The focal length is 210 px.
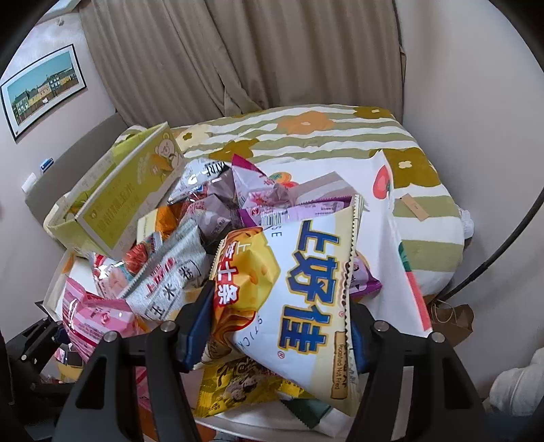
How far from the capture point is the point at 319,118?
3.053ft

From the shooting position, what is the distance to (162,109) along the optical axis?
51.01 inches

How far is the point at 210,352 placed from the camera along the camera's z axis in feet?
0.34

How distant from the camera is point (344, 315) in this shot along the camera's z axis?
0.07 meters

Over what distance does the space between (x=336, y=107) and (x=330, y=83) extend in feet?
0.77

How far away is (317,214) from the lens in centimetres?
18.7

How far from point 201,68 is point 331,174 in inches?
52.51

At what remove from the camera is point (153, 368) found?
49 millimetres

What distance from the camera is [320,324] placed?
7.5 centimetres

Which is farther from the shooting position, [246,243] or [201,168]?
[201,168]

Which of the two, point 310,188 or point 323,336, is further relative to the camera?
point 310,188

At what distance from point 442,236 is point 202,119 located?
1645 millimetres

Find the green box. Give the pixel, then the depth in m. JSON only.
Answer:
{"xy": [115, 203], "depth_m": 0.269}

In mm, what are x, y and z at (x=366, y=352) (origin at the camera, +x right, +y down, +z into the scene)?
(35, 45, 62)

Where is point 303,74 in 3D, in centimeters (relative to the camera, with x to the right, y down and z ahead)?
(19.3, -97.2, 101.5)

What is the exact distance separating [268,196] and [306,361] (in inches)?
7.63

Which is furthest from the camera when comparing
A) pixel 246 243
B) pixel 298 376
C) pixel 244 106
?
pixel 244 106

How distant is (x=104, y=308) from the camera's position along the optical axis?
5.89 inches
